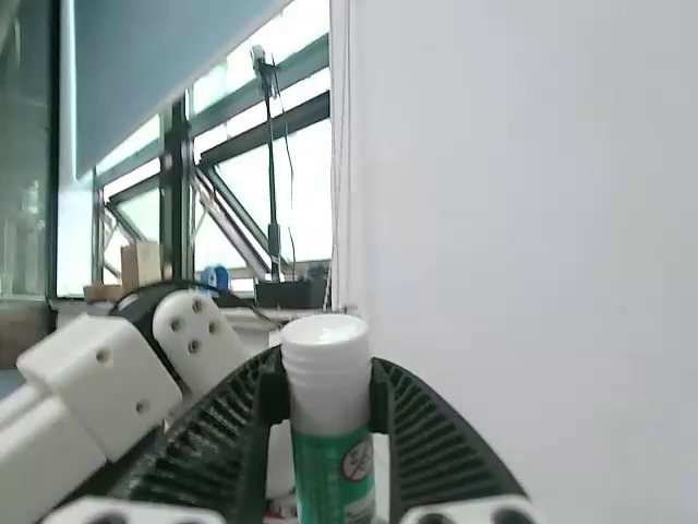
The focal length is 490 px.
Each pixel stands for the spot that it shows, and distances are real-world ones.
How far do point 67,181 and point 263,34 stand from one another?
1.356m

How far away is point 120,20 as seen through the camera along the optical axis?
4.678 feet

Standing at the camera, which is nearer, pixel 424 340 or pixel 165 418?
pixel 165 418

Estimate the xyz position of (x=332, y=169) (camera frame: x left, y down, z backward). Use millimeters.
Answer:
(44, -147, -780)

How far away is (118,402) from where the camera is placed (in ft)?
0.490

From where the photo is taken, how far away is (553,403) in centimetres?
50.9

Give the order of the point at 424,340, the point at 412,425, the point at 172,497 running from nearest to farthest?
the point at 172,497
the point at 412,425
the point at 424,340

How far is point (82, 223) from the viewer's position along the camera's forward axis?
202.3cm

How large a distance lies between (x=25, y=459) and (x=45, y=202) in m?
2.148

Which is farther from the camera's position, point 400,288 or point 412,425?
point 400,288

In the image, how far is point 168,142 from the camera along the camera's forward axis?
1.545 meters

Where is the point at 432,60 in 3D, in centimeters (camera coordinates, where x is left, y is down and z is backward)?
(-9.4, -26.3, -64.2)

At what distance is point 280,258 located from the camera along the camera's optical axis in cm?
109.4

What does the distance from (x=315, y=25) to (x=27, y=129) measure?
1.467m

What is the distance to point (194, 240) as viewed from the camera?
1524mm

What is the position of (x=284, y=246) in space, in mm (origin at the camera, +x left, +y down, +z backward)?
(171, -37, -1105)

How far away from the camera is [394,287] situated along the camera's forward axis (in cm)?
67.4

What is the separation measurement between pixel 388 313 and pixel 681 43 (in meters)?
0.437

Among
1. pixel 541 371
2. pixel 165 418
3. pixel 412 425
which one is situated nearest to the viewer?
pixel 412 425

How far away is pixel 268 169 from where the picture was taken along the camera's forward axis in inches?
45.95

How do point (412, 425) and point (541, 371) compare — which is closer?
point (412, 425)

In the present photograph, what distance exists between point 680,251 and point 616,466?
8.16 inches

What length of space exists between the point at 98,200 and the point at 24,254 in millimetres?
343
